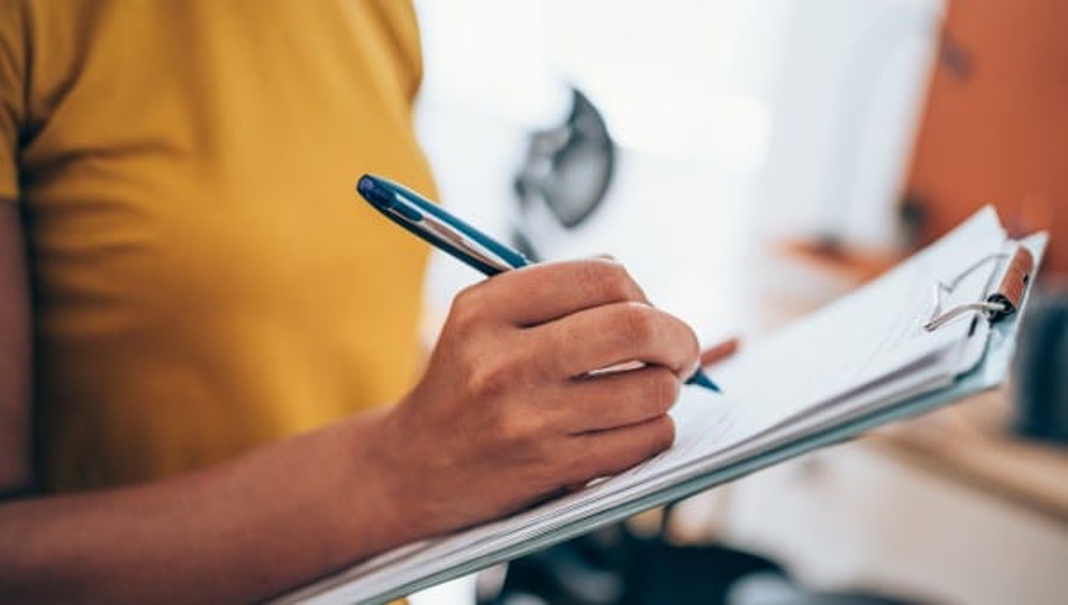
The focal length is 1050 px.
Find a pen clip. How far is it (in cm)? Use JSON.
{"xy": [451, 237], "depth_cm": 34.5}
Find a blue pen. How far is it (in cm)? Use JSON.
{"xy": [453, 235], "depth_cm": 34.5}
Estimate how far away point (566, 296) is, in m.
0.34
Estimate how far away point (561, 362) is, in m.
0.34
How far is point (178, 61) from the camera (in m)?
0.42
